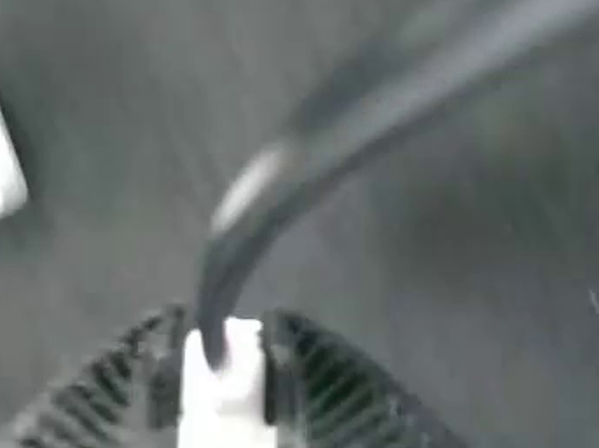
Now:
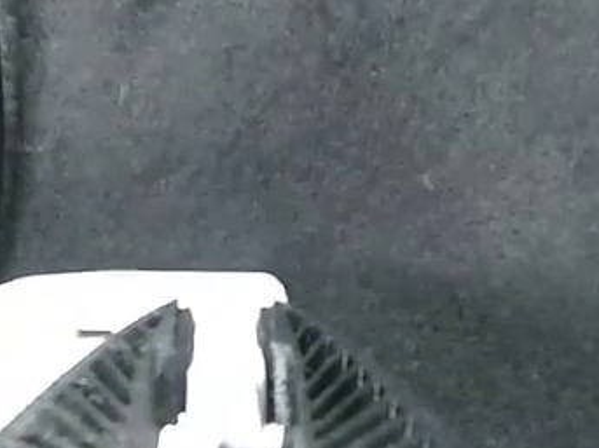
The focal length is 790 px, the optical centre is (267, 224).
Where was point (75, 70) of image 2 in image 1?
out of view
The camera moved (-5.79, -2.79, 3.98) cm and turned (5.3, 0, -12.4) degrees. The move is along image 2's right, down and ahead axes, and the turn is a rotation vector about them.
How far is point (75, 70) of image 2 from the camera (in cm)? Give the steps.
Match in image 1: out of view, so can't triangulate
Estimated depth ~ 14.0 cm
